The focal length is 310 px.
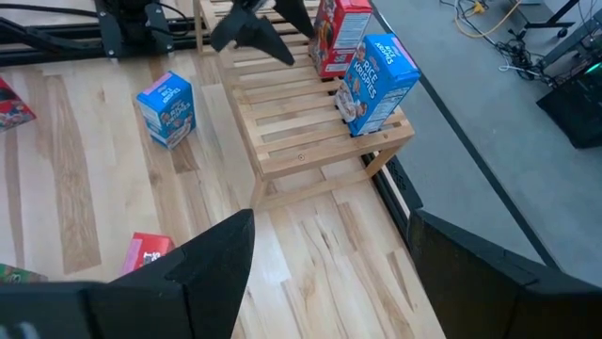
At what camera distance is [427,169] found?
5.585 ft

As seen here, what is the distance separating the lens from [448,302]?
8.1cm

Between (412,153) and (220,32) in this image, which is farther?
(412,153)

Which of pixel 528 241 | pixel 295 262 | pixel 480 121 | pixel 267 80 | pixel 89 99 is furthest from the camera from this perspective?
pixel 480 121

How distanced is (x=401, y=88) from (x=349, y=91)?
0.262 feet

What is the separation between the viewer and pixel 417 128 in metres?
1.832

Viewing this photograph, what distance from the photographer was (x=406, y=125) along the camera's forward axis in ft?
1.608

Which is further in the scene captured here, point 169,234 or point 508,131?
point 508,131

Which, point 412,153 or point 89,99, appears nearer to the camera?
point 89,99

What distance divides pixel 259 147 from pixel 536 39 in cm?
315.5

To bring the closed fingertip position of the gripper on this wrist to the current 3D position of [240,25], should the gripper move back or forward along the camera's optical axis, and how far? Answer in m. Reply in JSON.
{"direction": "forward", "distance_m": 0.237}

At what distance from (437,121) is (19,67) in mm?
1919

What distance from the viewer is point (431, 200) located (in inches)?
63.61

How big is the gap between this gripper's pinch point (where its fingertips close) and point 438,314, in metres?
0.043

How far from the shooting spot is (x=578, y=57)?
2.214 m

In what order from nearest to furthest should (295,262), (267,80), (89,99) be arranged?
(267,80), (295,262), (89,99)

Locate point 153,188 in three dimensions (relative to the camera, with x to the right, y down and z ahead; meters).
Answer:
(-0.258, 0.029, 0.517)

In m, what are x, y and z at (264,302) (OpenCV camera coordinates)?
(-0.062, 0.207, 0.478)

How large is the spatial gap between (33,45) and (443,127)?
1913mm

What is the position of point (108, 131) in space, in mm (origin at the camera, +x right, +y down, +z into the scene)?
(-354, -74, 544)

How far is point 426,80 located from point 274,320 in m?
2.000

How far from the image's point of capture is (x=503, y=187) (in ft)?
5.803

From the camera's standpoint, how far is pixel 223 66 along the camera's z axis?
0.455 meters

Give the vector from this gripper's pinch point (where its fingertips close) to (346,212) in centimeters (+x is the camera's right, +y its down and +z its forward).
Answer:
(7.2, 5.9, 47.6)

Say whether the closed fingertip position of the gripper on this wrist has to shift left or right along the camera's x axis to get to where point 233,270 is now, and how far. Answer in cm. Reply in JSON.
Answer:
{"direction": "left", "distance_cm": 3.0}

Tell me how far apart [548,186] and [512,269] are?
2316 millimetres

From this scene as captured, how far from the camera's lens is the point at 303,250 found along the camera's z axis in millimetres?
531
